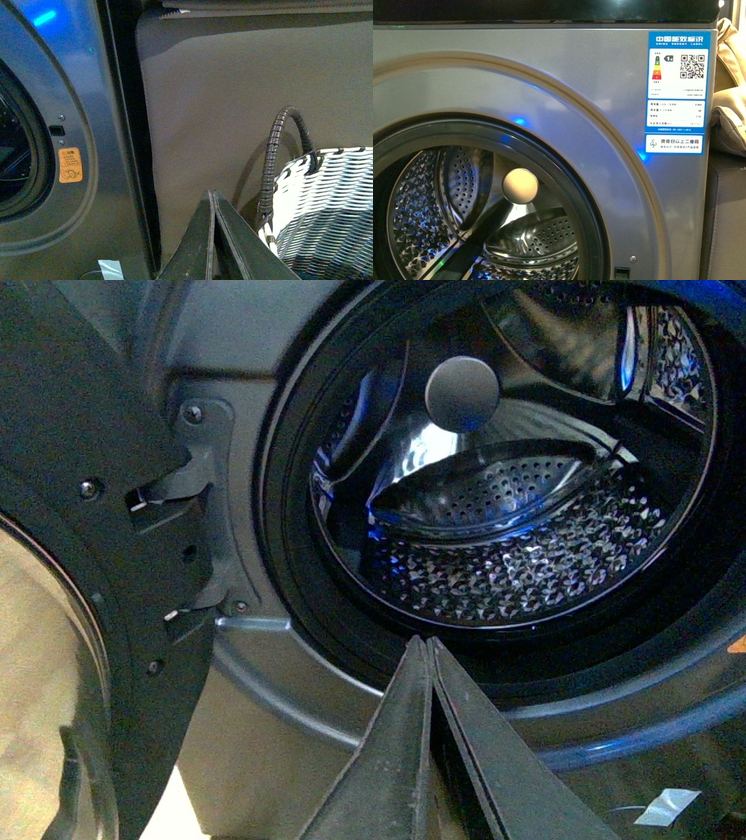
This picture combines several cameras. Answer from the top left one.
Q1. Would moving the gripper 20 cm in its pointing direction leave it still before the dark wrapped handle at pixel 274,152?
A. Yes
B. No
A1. B

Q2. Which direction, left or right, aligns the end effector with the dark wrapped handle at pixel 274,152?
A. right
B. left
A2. A

